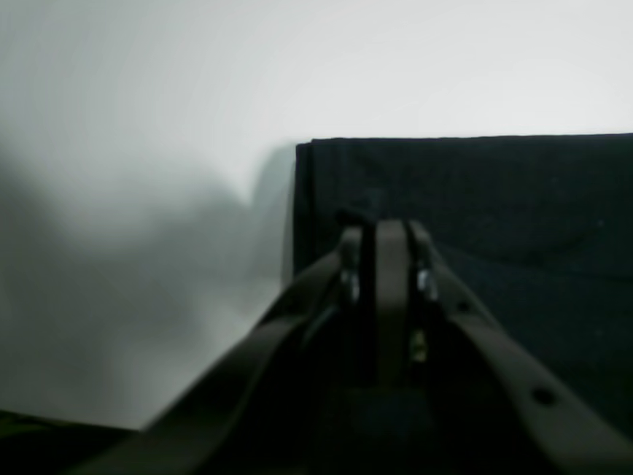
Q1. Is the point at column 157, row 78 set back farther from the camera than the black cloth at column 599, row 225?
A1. yep

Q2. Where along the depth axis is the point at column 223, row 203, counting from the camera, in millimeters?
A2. 245 mm

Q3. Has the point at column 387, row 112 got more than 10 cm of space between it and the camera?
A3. yep

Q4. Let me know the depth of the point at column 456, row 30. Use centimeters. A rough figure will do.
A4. 22 cm

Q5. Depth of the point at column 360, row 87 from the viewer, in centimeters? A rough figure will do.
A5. 23 cm

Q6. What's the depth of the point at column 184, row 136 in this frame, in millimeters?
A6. 253 mm

